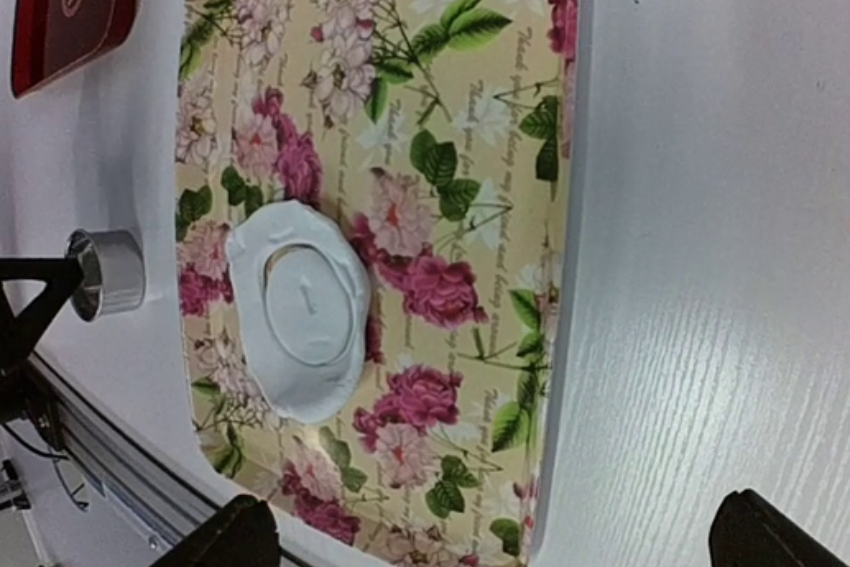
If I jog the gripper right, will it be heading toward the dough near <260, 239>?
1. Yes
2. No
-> 2
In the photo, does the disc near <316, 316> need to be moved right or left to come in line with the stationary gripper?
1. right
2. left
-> 1
